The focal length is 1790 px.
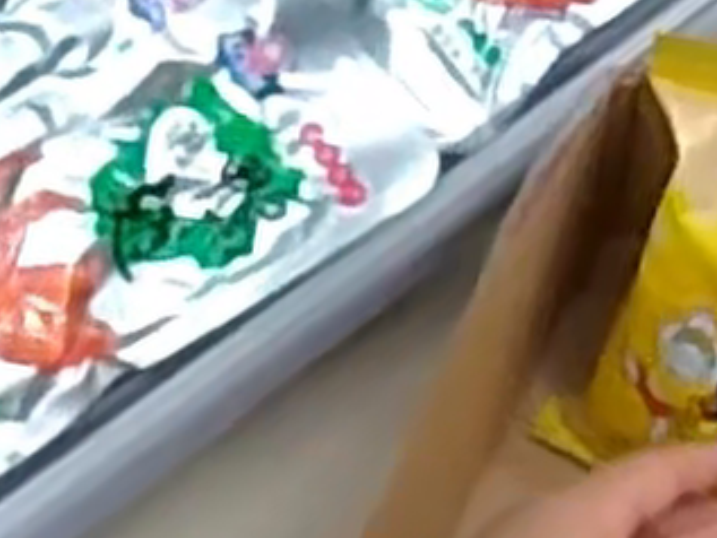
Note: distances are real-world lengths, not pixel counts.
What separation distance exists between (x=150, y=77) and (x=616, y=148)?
169 mm

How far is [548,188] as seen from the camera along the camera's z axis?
0.560 metres

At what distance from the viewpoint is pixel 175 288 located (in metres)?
0.550

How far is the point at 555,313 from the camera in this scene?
2.158 feet

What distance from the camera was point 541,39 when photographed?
0.583 meters

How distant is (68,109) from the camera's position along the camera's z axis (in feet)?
1.844

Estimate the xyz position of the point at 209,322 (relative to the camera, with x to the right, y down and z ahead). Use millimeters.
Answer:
(-45, 16, 552)

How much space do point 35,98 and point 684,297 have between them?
21.5 cm

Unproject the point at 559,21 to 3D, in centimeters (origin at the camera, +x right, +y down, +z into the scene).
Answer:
(6.6, -8.2, 58.5)

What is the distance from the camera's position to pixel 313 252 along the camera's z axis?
0.553m

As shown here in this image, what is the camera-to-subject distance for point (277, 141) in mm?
558

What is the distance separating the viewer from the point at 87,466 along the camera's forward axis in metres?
0.559

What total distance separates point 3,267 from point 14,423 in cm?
4.7

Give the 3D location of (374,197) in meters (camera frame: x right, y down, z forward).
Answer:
(0.005, -0.022, 0.553)

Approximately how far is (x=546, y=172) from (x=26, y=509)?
0.619ft

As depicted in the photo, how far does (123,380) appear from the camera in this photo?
55.1cm
